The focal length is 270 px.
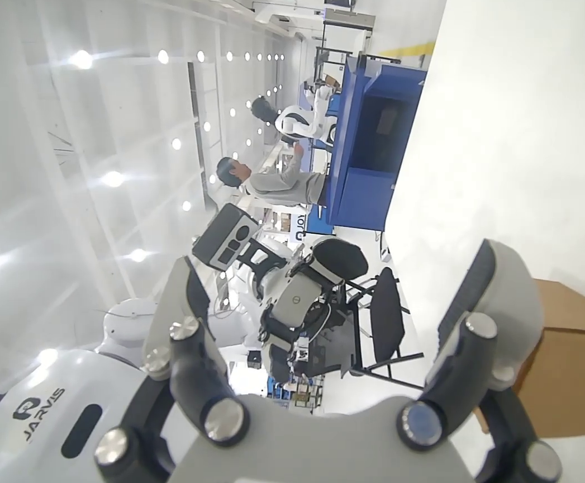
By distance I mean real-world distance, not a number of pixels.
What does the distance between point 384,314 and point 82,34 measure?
4.81 meters

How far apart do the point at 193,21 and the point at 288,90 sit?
240.8 cm

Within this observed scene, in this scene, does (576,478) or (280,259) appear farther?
(280,259)

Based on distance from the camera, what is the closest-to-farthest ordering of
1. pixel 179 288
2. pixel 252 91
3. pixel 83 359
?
1. pixel 179 288
2. pixel 83 359
3. pixel 252 91

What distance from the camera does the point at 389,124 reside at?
110.9 centimetres

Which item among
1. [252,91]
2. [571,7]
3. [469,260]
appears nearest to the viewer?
[571,7]

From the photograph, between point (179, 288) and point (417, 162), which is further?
point (417, 162)

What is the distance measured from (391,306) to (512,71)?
4.833 ft

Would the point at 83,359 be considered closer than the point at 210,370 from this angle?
No

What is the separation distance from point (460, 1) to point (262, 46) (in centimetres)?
696.0

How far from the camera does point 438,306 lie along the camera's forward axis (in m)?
0.38

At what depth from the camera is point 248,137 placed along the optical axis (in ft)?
21.20

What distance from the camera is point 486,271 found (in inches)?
3.18

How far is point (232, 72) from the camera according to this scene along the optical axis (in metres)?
5.76

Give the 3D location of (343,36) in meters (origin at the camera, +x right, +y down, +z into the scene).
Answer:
(0.989, -3.948, 4.913)

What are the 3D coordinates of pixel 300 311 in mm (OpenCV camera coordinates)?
(11, 76, 295)

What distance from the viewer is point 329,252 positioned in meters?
0.26

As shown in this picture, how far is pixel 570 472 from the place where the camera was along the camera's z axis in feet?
0.52

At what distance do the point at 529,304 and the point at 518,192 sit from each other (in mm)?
257

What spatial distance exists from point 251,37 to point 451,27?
686.2 cm

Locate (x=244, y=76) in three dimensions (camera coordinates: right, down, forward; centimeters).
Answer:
(-105.1, -371.2, 597.6)

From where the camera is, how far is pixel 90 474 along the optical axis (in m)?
0.32

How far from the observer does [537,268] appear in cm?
22.0
